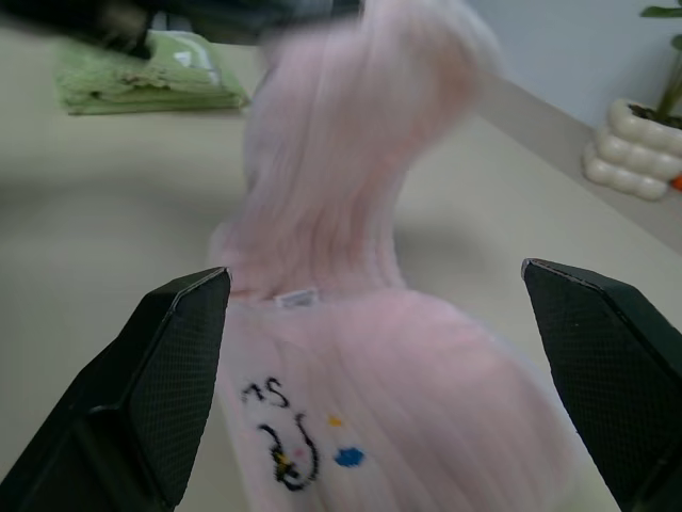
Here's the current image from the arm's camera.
- true distance the point at (230,95) to the point at (264,415) (cm): 35.3
- depth to the point at (128,100) (cm): 37.3
- camera-to-point at (302,243) distance (cm): 23.0
